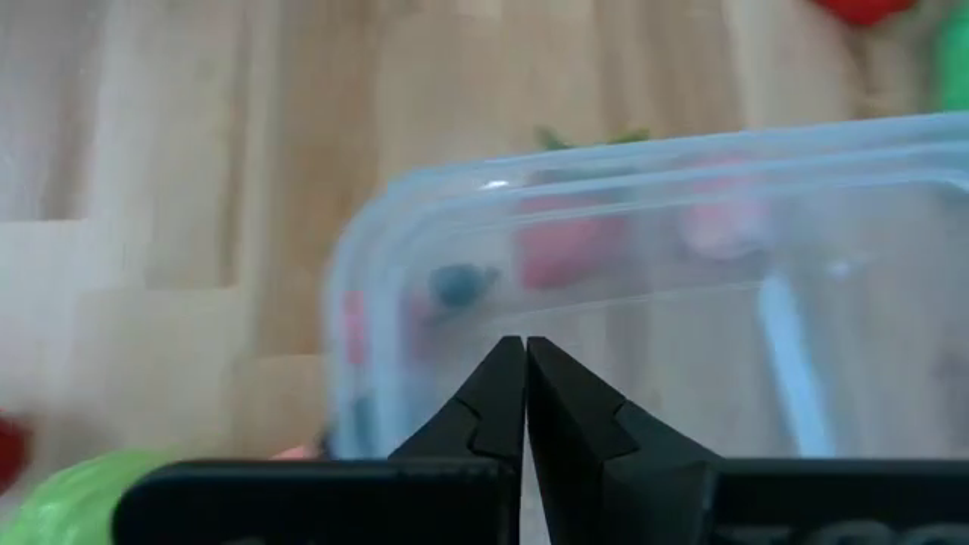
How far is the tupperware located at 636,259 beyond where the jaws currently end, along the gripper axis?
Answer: 5.3 centimetres
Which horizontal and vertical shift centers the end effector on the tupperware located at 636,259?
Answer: 3.7 centimetres to the right / 0.7 centimetres up
